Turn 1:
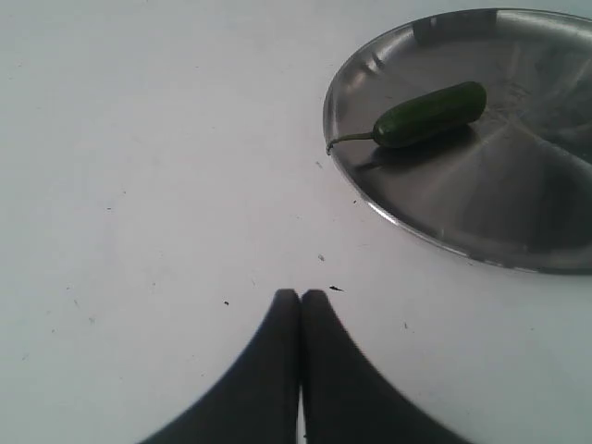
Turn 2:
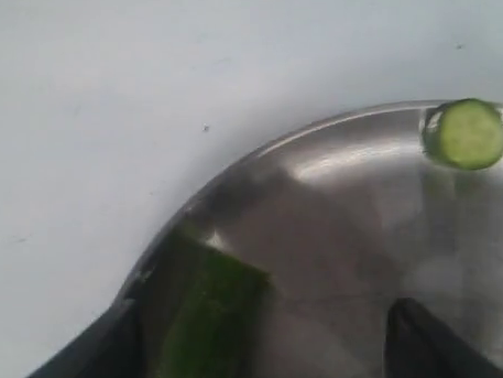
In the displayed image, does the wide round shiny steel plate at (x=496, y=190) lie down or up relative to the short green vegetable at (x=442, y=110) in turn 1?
Down.

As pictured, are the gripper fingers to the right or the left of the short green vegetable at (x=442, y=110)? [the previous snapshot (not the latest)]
Left.

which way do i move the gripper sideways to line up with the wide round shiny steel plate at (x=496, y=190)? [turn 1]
Right.

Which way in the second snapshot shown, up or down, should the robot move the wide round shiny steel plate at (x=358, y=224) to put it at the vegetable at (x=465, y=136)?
Up.

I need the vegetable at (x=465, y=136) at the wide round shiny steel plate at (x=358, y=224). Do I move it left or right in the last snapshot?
Left.

